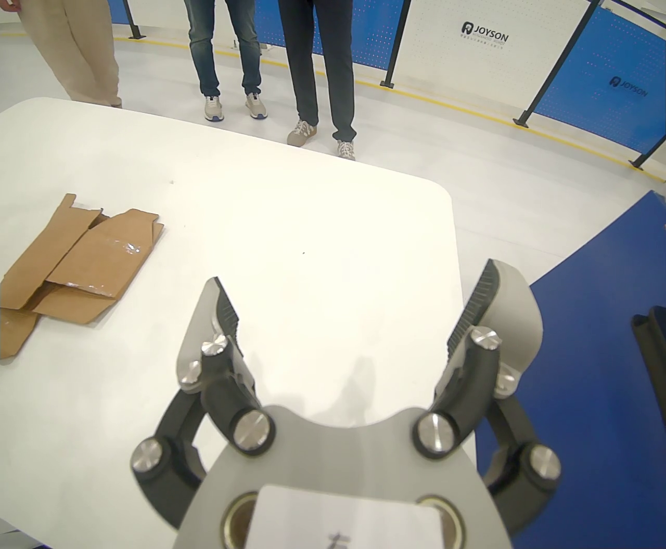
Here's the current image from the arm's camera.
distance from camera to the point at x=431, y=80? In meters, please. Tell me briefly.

Seen from the camera, the point at x=431, y=80 lies at a depth of 2.428 meters.

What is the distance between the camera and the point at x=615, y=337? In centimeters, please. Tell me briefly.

Along the camera's viewing axis, the point at x=615, y=337 is 23.0 centimeters out.

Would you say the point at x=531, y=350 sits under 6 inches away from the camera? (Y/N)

Y.

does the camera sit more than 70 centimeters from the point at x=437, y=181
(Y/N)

Y.

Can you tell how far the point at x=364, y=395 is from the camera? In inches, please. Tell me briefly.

The point at x=364, y=395 appears at a camera distance of 10.0 inches.

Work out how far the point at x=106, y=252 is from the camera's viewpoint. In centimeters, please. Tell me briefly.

Along the camera's viewing axis, the point at x=106, y=252 is 28.6 centimeters out.

